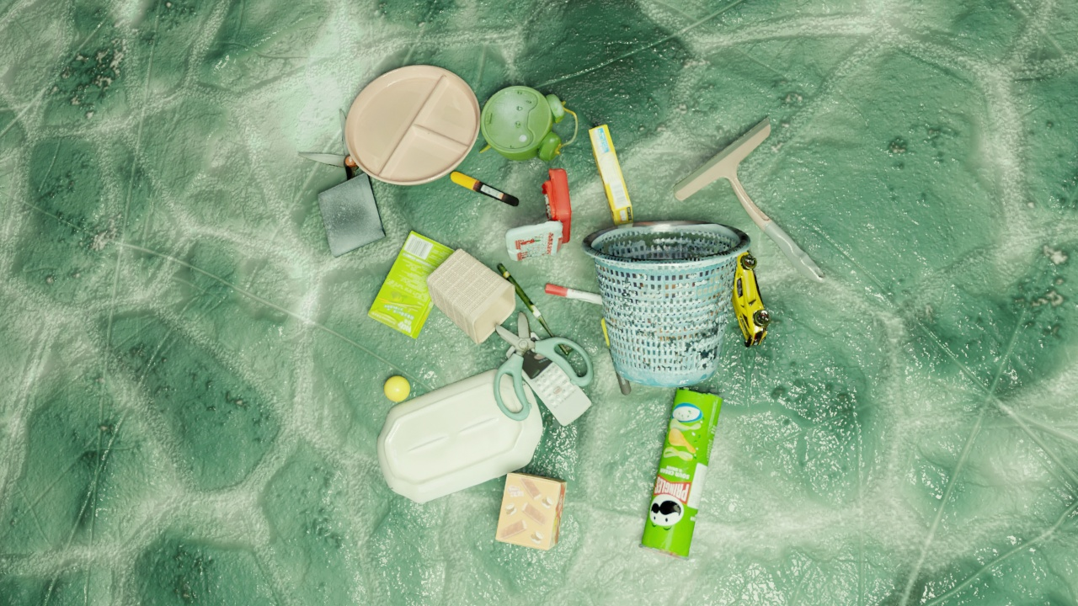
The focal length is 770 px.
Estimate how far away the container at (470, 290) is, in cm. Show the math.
Opposite edges: (440, 264), (503, 323)
Physical span parallel to the image plane ≈ 13.2 cm
Span in the image = √((503 − 440)² + (323 − 264)²) = 86 px
Distance = focal length × physical span ÷ span in the image = 770 × 13.2 ÷ 86 = 118.2 cm
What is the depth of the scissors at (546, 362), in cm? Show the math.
Opposite edges: (498, 324), (580, 416)
Physical span parallel to the image plane ≈ 18.6 cm
Span in the image = √((580 − 498)² + (416 − 324)²) = 123 px
Distance = focal length × physical span ÷ span in the image = 770 × 18.6 ÷ 123 = 116.4 cm
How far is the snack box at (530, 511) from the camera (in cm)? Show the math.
Opposite edges: (536, 475), (524, 546)
Physical span parallel to the image plane ≈ 10.3 cm
Span in the image = √((536 − 524)² + (546 − 475)²) = 72 px
Distance = focal length × physical span ÷ span in the image = 770 × 10.3 ÷ 72 = 110.2 cm
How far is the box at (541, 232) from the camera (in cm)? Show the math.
Opposite edges: (566, 174), (510, 257)
Physical span parallel to the image plane ≈ 14.9 cm
Span in the image = √((566 − 510)² + (257 − 174)²) = 100 px
Distance = focal length × physical span ÷ span in the image = 770 × 14.9 ÷ 100 = 114.7 cm
